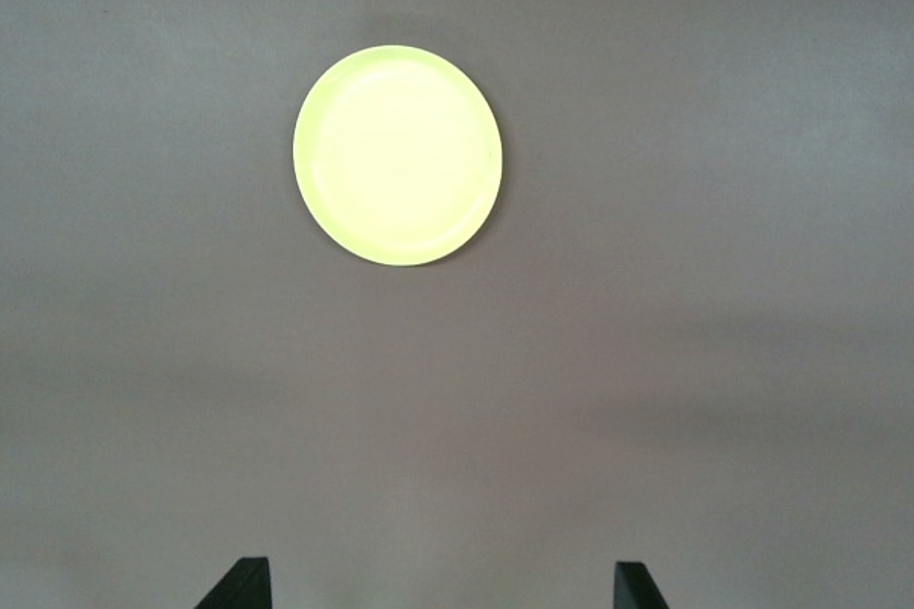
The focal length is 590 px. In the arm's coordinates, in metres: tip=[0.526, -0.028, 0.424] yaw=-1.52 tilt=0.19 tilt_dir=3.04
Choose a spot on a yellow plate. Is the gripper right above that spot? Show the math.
Yellow plate: pixel (398, 154)
Going straight down, the gripper lands at: (483, 294)
Offset right in the picture ~ -0.076 m
Offset up in the picture ~ 0.128 m
Picture right, in the arm's axes = (cos(yaw), sin(yaw)) = (cos(-1.52), sin(-1.52)) = (0.051, -0.999)
Picture up, in the arm's axes = (-sin(yaw), cos(yaw)) = (0.999, 0.051)
Move = offset right * picture right + offset up * picture up = -0.076 * (0.051, -0.999) + 0.128 * (0.999, 0.051) = (0.124, 0.082) m
Target = tip + move = (0.526, -0.028) + (0.124, 0.082) = (0.650, 0.054) m
Length of the move = sqrt(0.124**2 + 0.082**2) = 0.149 m
Lined up (within 0.02 m)? 0.149 >= 0.02, so no
